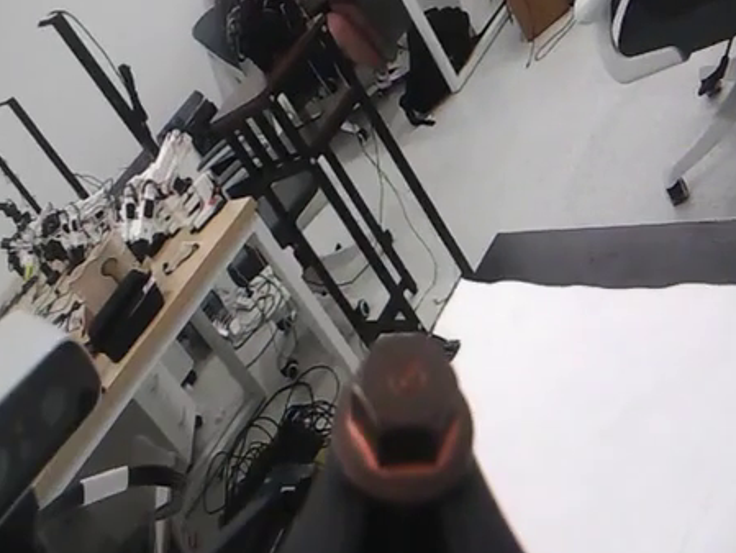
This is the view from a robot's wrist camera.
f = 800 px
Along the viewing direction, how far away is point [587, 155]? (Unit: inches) Roughly 99.2 inches.
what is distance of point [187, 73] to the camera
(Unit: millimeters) Roughly 3632 millimeters.
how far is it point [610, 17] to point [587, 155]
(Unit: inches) Roughly 34.7 inches.
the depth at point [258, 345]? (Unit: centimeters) Roughly 263.7 centimeters.
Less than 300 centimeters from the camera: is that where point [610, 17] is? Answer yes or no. Yes.
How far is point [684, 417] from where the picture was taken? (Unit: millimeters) Roughly 556 millimeters.
